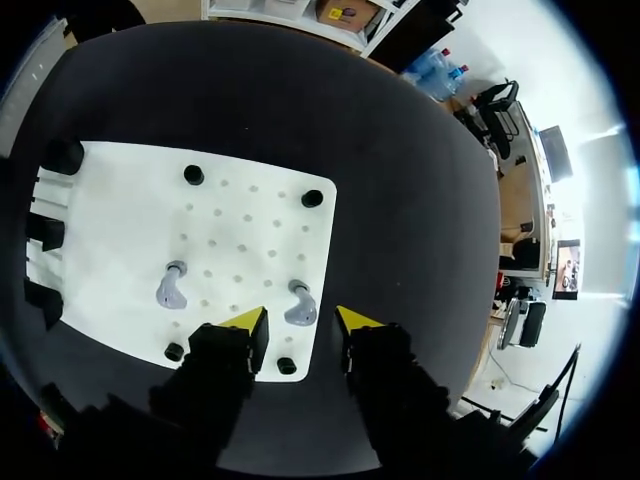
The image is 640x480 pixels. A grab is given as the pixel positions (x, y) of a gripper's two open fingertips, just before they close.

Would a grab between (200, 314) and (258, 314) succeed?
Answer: No

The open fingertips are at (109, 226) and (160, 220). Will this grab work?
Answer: No

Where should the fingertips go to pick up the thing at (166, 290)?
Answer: [[154, 290], [202, 272]]

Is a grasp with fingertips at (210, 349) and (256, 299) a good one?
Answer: No

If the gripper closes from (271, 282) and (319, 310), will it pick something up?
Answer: Yes

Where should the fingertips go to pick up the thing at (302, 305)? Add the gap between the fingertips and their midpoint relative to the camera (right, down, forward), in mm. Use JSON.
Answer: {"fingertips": [[272, 327], [322, 274]], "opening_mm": 48, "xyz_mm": [-7, 44, 130]}

